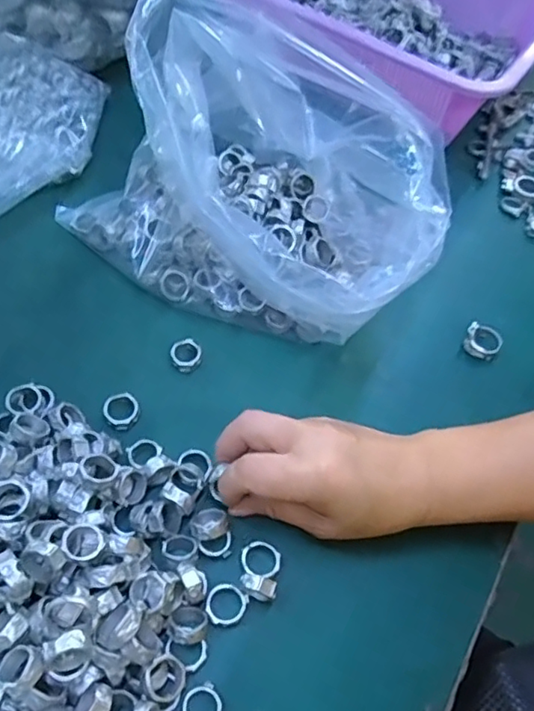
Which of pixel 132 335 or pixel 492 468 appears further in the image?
pixel 132 335

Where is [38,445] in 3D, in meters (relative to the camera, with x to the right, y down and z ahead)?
(-0.135, 0.054, 0.337)

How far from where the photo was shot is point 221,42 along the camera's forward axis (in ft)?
1.309

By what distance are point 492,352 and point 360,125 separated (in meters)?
0.184

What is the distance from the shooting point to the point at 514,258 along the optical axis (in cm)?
49.8

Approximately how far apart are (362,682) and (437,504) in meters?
0.106

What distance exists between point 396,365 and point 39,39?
0.392m

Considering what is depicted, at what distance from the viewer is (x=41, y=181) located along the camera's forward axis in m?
0.480

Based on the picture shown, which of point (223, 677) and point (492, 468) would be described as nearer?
point (223, 677)

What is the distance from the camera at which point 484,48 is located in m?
0.614

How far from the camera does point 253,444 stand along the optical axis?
320mm

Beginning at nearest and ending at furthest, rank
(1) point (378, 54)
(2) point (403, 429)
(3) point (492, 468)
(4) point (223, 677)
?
(4) point (223, 677)
(3) point (492, 468)
(2) point (403, 429)
(1) point (378, 54)

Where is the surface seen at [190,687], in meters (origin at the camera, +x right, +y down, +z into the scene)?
(-0.040, 0.174, 0.285)

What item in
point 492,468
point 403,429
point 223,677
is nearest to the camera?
point 223,677

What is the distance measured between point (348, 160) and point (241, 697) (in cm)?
35.3

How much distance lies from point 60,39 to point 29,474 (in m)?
0.378

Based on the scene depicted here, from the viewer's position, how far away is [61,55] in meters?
0.519

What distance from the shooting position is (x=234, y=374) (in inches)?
15.93

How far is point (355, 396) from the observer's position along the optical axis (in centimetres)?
40.3

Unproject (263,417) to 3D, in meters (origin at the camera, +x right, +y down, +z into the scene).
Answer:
(-0.002, 0.035, 0.321)

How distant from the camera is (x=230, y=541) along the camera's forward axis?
0.334 meters

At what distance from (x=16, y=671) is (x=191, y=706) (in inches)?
3.52

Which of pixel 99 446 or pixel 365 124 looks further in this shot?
pixel 365 124
